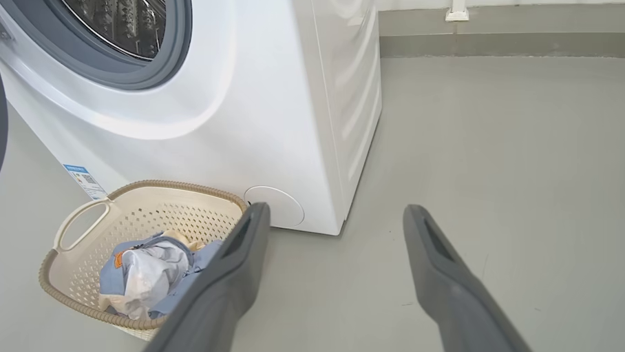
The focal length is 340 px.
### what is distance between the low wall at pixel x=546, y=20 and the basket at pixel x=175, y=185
109.2 centimetres

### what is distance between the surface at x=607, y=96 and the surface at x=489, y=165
38.2 centimetres

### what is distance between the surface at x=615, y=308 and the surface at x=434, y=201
28.5 centimetres

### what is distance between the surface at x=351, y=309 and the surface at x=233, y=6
42.0 centimetres

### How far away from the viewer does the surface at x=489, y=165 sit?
65.2 centimetres

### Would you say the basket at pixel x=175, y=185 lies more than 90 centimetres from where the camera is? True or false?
false

